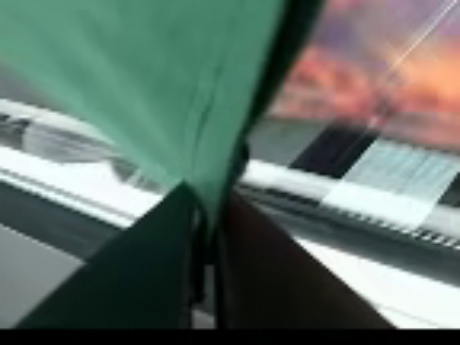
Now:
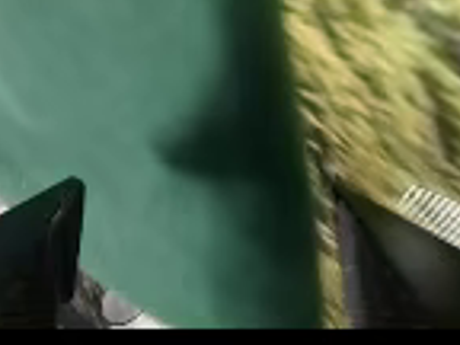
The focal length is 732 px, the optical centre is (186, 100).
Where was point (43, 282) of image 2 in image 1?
on the gripper
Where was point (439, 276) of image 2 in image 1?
on the gripper
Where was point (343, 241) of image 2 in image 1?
on the gripper
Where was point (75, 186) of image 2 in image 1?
on the gripper
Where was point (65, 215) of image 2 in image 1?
on the gripper
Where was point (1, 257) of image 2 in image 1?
on the gripper
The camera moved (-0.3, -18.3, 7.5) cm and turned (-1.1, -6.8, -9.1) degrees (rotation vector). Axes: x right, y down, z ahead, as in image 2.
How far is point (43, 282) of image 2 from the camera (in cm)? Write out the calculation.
In image 1: it moves with the camera, so can't triangulate
Depth by eye ≈ 13.8 cm
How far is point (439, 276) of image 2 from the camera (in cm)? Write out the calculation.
In image 1: it moves with the camera, so can't triangulate
Depth by eye ≈ 11.1 cm
